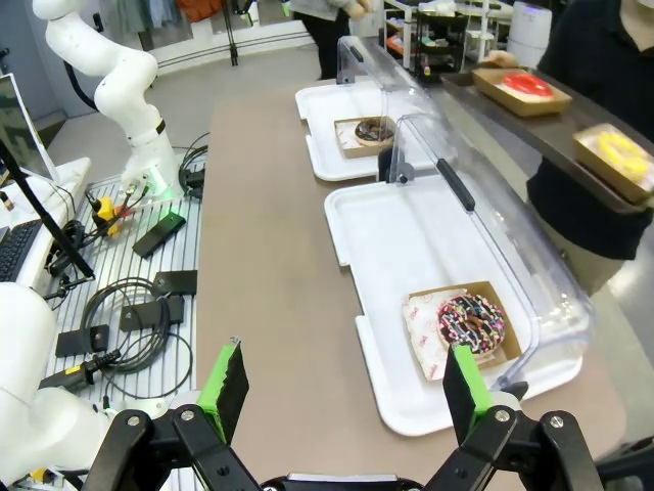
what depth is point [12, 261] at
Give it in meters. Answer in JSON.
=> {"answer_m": 0.772}
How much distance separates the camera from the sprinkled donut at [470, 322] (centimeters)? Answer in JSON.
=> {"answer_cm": 46.9}
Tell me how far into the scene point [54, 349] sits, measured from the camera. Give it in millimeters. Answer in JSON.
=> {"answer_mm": 668}
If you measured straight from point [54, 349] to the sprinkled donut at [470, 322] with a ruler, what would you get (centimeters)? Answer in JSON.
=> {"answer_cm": 85.3}
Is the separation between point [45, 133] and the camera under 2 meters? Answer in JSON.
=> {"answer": false}
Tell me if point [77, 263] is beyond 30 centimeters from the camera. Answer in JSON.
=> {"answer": true}
